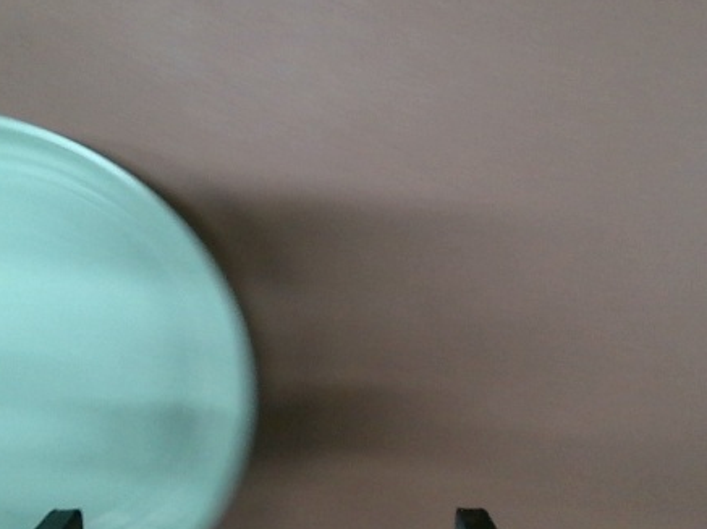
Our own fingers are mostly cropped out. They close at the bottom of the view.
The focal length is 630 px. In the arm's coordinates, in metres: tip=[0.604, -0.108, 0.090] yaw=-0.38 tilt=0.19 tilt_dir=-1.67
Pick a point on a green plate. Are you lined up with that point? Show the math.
Green plate: at (20, 338)
Going straight down, the gripper lands at: (272, 372)
Gap right in the image ≈ -0.099 m
Gap up in the image ≈ 0.020 m
Image right, in the arm's axes = (cos(yaw), sin(yaw)) = (cos(-0.38), sin(-0.38)) = (0.929, -0.371)
Image up, in the arm's axes = (-sin(yaw), cos(yaw)) = (0.371, 0.929)
Move = gap right × image right + gap up × image up = -0.099 × (0.929, -0.371) + 0.020 × (0.371, 0.929) = (-0.085, 0.055) m
New position = tip + move = (0.604, -0.108) + (-0.085, 0.055) = (0.519, -0.053) m
Length of the move = √((-0.085)² + 0.055²) = 0.101 m
Lined up (within 0.02 m)? 0.101 ≥ 0.02, so no
